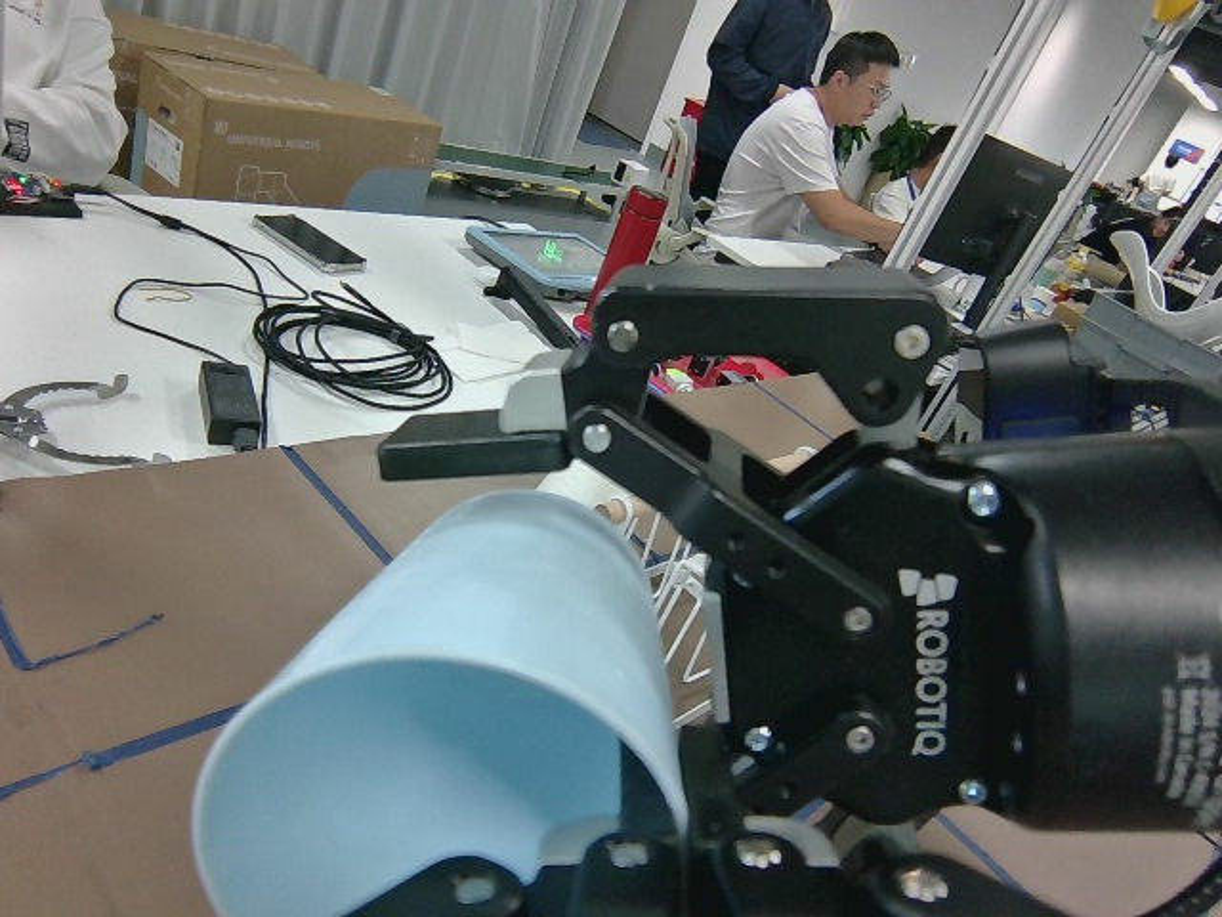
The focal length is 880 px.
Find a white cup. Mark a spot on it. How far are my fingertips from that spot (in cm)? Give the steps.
Where the fingertips would meet: pixel (684, 779), depth ≈ 16.0 cm
White cup: pixel (451, 721), depth ≈ 18.7 cm
Forward = object depth − fingertip depth = 18.7 − 16.0 = 2.7 cm
Right of the fingertips ≈ -4.7 cm
Down from the fingertips ≈ -0.3 cm
Total distance = √(forward² + right² + down²) = √(2.7² + (-4.7)² + (-0.3)²) = 5.4 cm
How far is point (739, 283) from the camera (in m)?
0.16
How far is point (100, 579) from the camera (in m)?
0.55
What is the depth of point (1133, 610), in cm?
14.2
